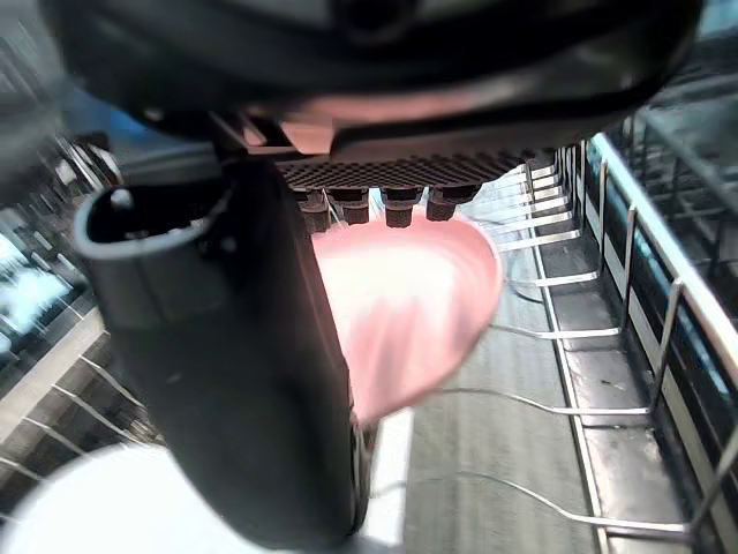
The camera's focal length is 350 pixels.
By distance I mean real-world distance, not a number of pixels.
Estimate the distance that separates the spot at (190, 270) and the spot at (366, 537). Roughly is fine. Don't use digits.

twelve centimetres

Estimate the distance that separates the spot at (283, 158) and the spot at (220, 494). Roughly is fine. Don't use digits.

six centimetres

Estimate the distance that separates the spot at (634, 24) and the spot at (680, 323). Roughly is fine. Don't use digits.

twelve centimetres

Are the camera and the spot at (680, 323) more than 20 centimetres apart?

no

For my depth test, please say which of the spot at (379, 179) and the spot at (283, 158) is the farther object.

the spot at (379, 179)

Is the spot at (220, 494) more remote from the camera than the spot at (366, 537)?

no

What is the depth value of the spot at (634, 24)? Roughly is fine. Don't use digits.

four centimetres

